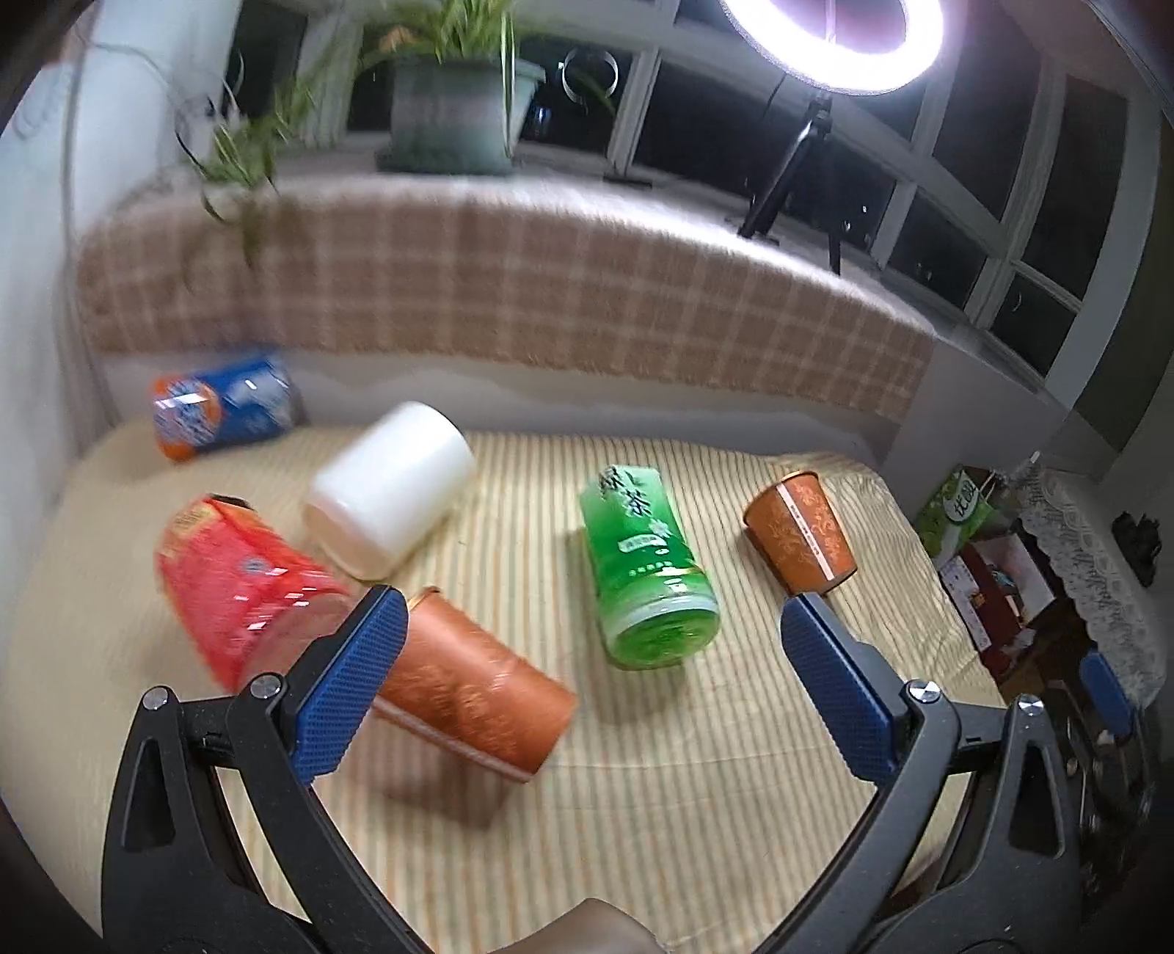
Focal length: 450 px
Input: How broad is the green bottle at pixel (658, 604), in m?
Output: ~0.055 m
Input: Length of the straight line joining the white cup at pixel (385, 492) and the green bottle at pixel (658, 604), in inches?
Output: ~6.0 in
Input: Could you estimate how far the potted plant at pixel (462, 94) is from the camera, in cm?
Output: ~26.9 cm
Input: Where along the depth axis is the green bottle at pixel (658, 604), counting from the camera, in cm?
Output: ~21.2 cm
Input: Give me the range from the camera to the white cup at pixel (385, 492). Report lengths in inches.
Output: ~8.7 in
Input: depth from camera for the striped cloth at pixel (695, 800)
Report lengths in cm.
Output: ~18.6 cm
